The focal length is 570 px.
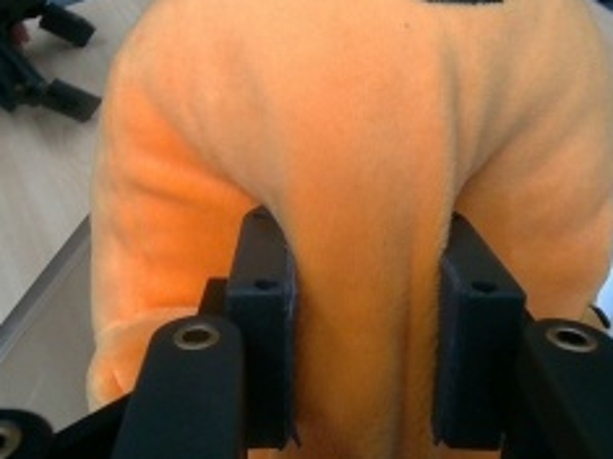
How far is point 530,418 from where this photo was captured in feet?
0.234

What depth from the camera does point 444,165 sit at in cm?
8.1

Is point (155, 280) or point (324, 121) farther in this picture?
point (155, 280)

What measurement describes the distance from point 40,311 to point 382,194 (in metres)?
0.176

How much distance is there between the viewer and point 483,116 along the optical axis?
87 mm

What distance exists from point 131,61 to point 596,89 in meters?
0.080

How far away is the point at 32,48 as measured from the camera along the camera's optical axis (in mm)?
487

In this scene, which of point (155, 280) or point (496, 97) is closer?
point (496, 97)

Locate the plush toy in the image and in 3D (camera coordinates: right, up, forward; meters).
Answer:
[356, 131], at (0.007, 0.014, 0.078)

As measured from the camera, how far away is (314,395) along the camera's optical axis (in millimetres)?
88

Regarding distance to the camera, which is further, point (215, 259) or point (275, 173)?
point (215, 259)

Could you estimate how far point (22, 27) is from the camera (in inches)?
16.85

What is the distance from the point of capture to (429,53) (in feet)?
0.261

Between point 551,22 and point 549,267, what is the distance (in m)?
0.044

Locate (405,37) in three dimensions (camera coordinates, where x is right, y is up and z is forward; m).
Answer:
(0.014, 0.027, 0.079)

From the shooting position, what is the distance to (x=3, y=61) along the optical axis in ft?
1.223

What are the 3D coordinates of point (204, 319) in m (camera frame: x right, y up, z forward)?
(-0.013, -0.012, 0.075)
